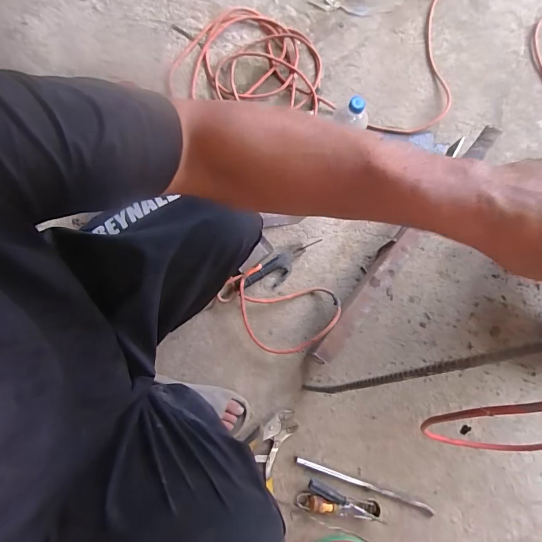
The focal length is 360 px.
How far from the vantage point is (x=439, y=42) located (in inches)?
43.47

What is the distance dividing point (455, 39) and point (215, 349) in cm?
116.4

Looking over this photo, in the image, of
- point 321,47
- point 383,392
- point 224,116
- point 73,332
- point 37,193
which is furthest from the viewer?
point 321,47

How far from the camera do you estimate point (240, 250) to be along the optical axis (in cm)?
51.1

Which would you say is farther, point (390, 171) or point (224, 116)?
point (224, 116)

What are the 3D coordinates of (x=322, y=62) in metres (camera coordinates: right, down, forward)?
(0.148, -0.598, 1.043)

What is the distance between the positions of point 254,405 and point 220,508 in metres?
0.420

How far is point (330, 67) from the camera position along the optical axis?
1059 millimetres

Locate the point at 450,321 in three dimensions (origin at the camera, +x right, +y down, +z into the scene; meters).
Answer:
(0.448, 0.126, 0.908)

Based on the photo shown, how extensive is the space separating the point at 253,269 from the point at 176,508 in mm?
529

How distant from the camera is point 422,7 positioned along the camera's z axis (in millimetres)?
1115

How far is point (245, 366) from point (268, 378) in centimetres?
6.1

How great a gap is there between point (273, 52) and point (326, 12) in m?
0.224

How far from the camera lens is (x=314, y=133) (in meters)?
0.274

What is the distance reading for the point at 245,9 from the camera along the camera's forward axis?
3.244 feet

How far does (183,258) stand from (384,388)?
1.989ft

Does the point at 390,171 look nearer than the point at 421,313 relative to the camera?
Yes

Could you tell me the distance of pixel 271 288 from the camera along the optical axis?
35.47 inches

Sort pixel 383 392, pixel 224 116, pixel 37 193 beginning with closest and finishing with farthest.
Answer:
pixel 37 193, pixel 224 116, pixel 383 392

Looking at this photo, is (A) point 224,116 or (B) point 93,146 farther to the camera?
(A) point 224,116

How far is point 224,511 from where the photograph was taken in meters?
0.422

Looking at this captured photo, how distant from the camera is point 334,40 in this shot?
1.072 m

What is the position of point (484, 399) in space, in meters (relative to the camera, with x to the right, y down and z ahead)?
(0.510, 0.306, 0.867)
